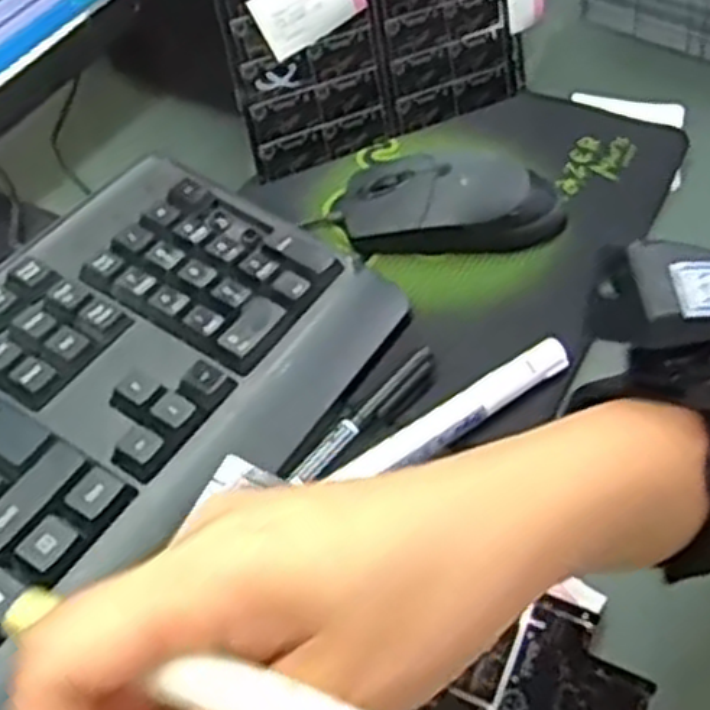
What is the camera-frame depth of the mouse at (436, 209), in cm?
52.3
